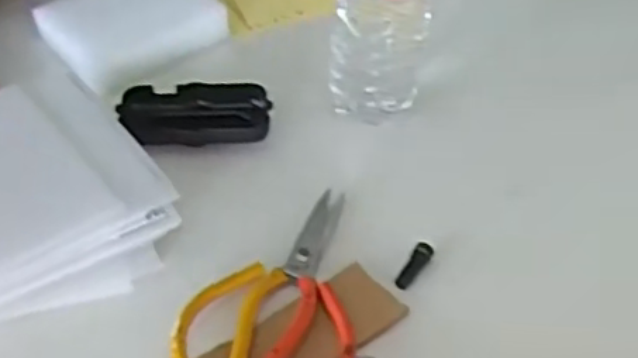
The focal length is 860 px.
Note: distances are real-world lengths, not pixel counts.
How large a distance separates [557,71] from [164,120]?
325mm

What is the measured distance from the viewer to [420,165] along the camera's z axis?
631 mm

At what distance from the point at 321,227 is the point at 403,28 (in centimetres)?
15.4

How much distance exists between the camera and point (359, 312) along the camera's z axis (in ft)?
1.713

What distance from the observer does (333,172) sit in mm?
617

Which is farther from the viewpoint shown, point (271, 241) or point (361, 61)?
point (361, 61)

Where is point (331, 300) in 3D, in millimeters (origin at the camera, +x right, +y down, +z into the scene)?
(8, 75, 526)

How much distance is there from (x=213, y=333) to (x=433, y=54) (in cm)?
32.3

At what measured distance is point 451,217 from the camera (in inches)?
23.29

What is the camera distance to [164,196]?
56.0 centimetres

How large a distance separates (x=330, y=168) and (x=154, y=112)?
134 mm

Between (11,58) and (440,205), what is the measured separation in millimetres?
359

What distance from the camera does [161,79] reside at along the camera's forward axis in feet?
2.148

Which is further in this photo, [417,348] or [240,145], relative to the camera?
[240,145]

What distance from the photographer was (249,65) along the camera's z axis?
27.26 inches

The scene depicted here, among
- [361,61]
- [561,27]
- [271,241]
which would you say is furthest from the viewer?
[561,27]

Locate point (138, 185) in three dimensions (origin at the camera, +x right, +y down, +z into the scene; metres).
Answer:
(-0.119, 0.004, 0.561)

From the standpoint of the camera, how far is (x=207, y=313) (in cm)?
50.8

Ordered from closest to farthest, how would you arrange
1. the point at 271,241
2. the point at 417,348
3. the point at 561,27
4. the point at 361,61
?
the point at 417,348 → the point at 271,241 → the point at 361,61 → the point at 561,27

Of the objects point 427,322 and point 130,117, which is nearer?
point 427,322

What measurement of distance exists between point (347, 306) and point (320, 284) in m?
0.023

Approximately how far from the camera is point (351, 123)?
654 millimetres

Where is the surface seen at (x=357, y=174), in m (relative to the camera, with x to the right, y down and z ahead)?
(0.027, -0.003, 0.618)
